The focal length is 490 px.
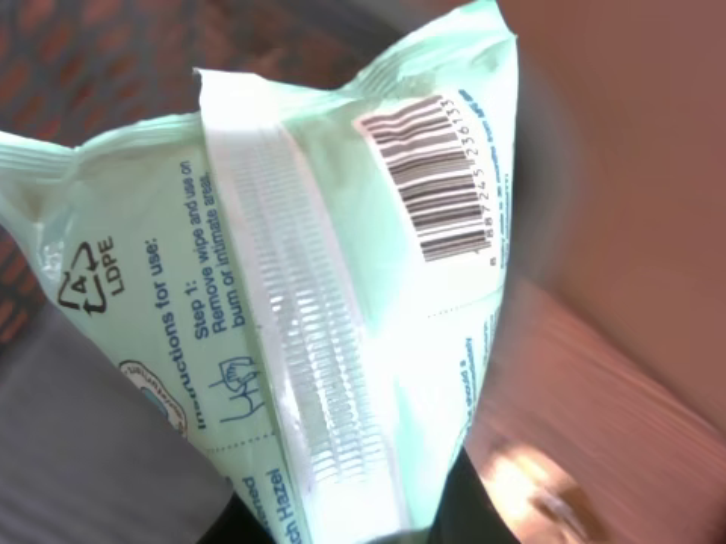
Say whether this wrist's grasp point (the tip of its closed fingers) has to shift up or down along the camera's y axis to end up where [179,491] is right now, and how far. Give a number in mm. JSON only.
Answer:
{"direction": "down", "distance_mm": 140}

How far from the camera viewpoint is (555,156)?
43.8cm

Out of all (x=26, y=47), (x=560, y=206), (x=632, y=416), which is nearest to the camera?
(x=26, y=47)

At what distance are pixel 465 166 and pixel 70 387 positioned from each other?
41.2 cm

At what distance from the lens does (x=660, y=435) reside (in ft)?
1.766

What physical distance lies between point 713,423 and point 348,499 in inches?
25.49

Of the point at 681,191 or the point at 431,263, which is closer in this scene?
the point at 431,263

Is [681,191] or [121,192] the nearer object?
[121,192]

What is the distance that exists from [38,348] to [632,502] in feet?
1.907

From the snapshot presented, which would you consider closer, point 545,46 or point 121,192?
point 121,192

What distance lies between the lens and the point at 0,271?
328mm

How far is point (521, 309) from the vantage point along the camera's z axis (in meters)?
0.545

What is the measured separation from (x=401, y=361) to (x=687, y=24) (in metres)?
0.351

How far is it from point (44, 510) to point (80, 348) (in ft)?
0.400

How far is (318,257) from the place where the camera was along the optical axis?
0.071 metres

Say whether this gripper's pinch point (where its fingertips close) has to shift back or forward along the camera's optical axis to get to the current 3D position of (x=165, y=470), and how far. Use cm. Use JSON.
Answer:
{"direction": "forward", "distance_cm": 29.0}

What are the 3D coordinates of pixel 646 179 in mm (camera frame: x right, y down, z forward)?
(230, -75, 400)

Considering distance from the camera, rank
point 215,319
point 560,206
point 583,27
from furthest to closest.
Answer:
point 560,206 → point 583,27 → point 215,319

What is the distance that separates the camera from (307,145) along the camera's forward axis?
0.261 ft

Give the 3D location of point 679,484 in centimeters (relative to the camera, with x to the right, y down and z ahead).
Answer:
(33.9, 22.7, 52.6)

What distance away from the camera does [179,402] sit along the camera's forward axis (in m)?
0.068

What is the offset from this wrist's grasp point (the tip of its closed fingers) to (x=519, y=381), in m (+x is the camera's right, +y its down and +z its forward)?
(0.167, 0.081, 0.423)

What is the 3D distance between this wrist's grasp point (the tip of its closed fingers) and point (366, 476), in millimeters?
28

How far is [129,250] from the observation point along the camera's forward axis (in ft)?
0.237

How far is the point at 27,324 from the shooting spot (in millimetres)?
383

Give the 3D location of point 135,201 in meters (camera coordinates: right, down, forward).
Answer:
(-0.035, -0.011, 0.075)
